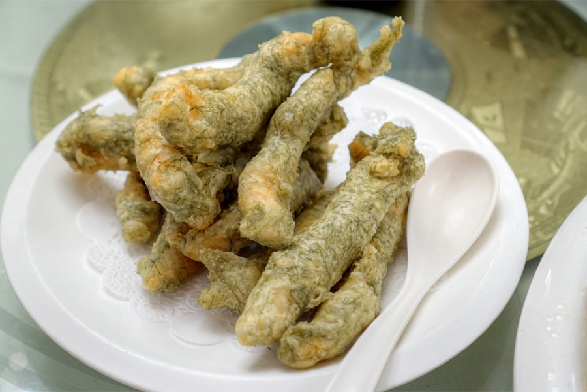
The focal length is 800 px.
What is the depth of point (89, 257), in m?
0.39
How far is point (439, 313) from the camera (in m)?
0.34
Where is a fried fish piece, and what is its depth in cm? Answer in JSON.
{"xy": [297, 137], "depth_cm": 36.8}
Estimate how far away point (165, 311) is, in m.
0.36
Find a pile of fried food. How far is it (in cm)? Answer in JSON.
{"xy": [260, 187], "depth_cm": 34.4}
